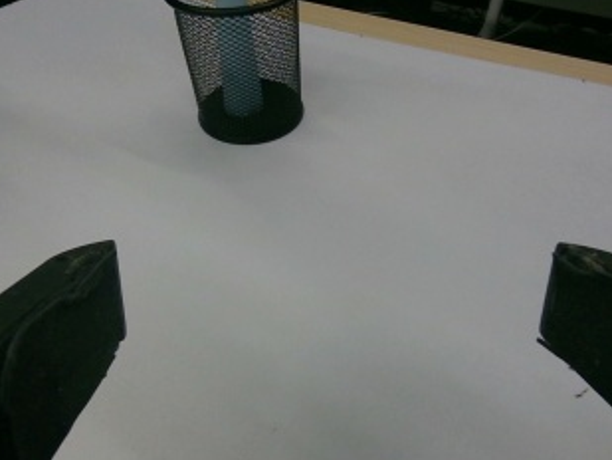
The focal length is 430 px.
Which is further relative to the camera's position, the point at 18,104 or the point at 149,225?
the point at 18,104

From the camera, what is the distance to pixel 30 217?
26.5 cm

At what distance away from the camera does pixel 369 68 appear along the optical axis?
383 millimetres

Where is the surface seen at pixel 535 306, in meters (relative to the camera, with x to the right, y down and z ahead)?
(0.117, 0.039, 0.222)

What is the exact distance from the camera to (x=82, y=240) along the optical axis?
0.251 meters

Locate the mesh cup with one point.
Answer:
(246, 60)

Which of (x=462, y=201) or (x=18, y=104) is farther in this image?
(x=18, y=104)

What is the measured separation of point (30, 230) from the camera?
0.844ft

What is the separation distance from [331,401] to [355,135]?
19.4 cm

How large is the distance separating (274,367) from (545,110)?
0.947ft

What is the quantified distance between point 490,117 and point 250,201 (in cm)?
19.6

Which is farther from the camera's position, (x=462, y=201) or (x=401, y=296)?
(x=462, y=201)

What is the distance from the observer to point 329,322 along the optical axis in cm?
21.7

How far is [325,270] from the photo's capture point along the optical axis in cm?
23.8

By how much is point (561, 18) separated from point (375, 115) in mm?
1820

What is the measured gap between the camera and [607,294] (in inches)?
2.86

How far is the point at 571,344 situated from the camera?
8.1 centimetres

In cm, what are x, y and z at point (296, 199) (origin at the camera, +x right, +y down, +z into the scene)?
(-0.7, -2.0, 27.4)
